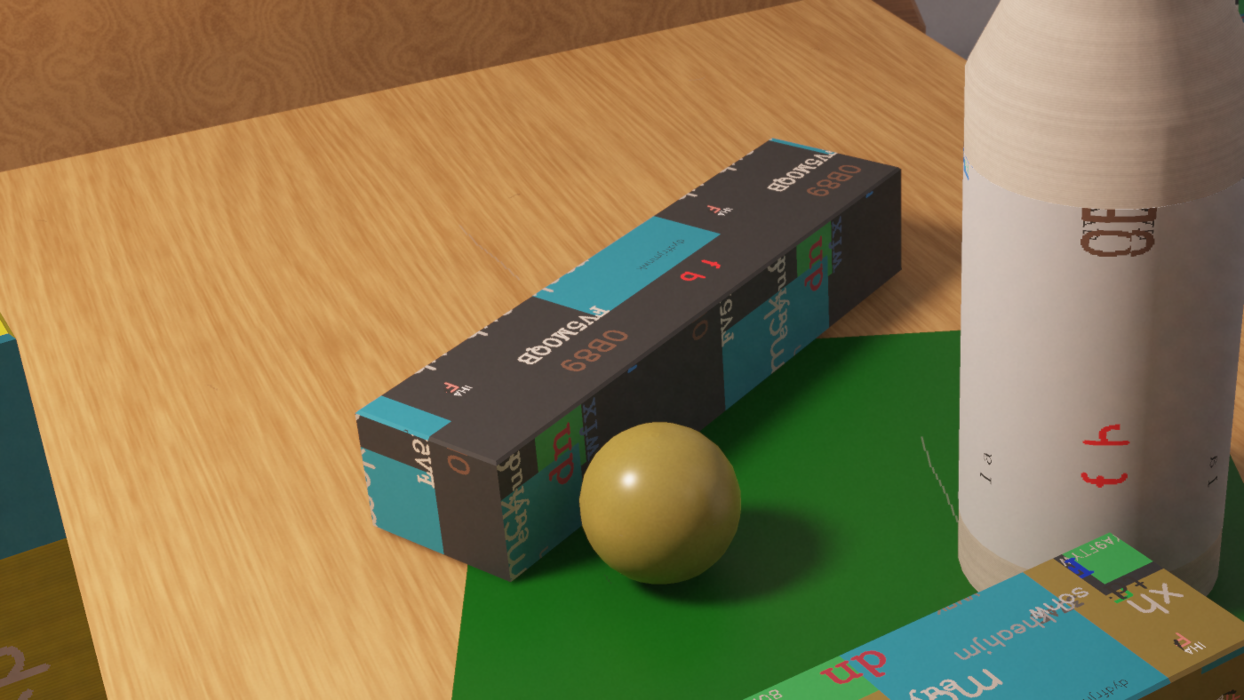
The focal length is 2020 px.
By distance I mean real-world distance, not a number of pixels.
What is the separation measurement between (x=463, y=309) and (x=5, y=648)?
1.119 ft

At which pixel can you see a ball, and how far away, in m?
(660,503), 0.479 m

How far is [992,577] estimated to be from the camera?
48.4 centimetres

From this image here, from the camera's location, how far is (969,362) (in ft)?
1.530

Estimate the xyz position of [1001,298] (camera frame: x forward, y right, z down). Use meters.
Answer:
(0.445, 0.084, -0.011)

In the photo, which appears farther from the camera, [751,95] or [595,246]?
[751,95]

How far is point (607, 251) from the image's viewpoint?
58.3cm

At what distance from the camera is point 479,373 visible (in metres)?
0.527

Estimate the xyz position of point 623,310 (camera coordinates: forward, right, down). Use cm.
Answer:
(55.2, 0.0, -1.1)

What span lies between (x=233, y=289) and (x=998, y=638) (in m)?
0.327

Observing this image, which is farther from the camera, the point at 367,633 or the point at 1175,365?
the point at 367,633

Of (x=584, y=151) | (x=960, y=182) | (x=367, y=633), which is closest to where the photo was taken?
(x=367, y=633)

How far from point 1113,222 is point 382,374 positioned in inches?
10.10

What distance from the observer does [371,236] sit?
0.688m

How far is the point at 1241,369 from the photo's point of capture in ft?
1.885

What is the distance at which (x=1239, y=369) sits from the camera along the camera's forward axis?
22.61 inches

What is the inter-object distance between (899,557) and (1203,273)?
0.378 feet

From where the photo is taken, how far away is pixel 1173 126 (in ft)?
1.347
